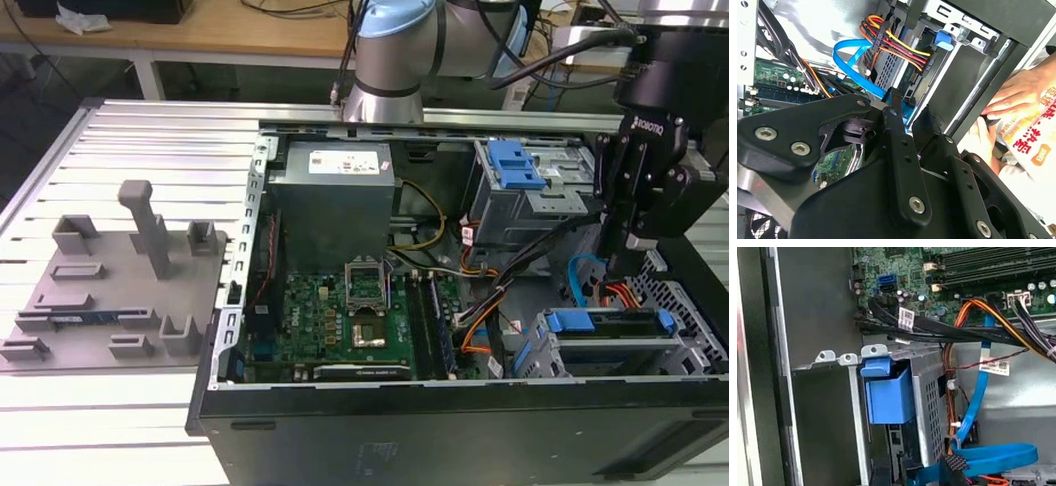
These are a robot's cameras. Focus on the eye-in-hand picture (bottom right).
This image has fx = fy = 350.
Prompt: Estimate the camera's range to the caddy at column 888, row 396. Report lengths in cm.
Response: 20.6 centimeters

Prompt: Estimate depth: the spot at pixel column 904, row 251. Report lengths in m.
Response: 0.335 meters

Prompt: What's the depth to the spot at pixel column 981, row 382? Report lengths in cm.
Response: 27.3 centimeters

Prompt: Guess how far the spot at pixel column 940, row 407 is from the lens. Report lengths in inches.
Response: 10.2 inches

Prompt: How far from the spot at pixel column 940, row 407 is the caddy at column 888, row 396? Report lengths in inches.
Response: 2.6 inches

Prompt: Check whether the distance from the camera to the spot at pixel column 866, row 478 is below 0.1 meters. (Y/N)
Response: N

